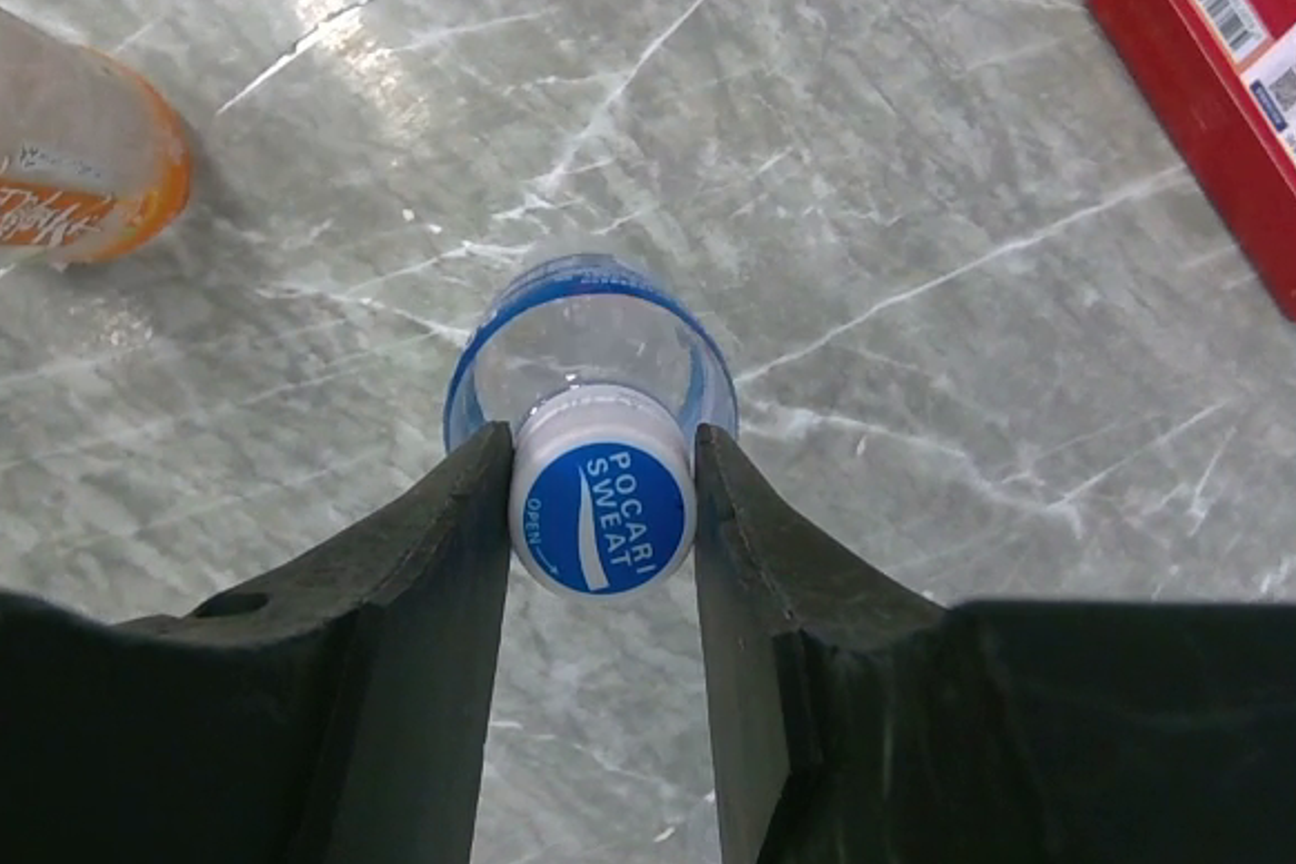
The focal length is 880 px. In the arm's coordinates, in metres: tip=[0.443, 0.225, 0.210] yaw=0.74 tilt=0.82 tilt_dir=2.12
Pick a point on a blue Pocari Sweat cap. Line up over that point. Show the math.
Blue Pocari Sweat cap: at (606, 517)
Going straight down, the gripper lands at: (602, 446)
Gap right in the picture ~ -0.002 m
Gap up in the picture ~ -0.009 m
Picture right, in the arm's axes = (cos(yaw), sin(yaw)) = (cos(0.74), sin(0.74)) = (0.738, 0.674)
Picture up, in the arm's axes = (-sin(yaw), cos(yaw)) = (-0.674, 0.738)
Move = gap right * picture right + gap up * picture up = -0.002 * (0.738, 0.674) + (-0.009) * (-0.674, 0.738) = (0.005, -0.008) m
Goal = tip + move = (0.443, 0.225) + (0.005, -0.008) = (0.448, 0.217) m
Distance to move = sqrt(0.005**2 + (-0.008)**2) = 0.009 m
Lined up before moving (within 0.02 m)? 0.009 < 0.02, so yes
